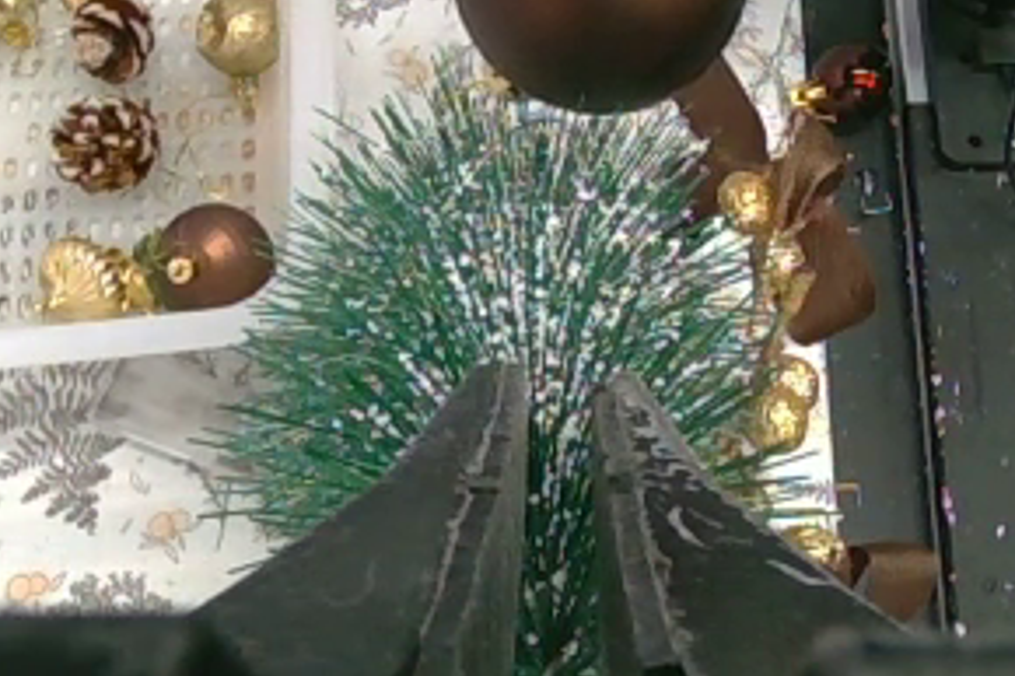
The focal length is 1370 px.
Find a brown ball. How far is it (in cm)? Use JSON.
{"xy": [222, 253], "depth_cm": 53.4}
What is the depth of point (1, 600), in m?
0.536
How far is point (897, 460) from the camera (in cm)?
55.6
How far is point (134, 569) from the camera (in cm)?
54.0
